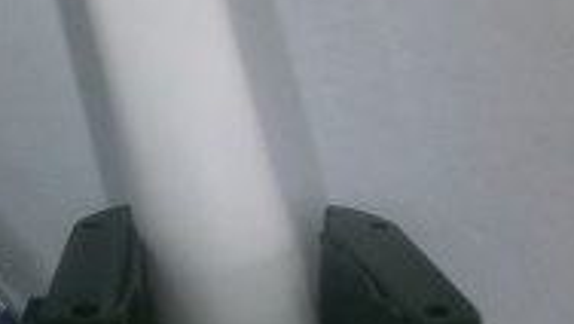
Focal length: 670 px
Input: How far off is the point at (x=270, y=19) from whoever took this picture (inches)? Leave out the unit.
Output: 4.6
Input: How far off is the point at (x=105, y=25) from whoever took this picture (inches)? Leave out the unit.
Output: 3.4
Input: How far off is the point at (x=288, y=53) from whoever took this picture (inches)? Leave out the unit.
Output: 4.6
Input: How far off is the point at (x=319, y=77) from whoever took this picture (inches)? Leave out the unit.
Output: 4.6
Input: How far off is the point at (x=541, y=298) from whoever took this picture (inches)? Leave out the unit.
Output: 4.8
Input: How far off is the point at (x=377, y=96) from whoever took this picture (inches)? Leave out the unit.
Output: 4.7
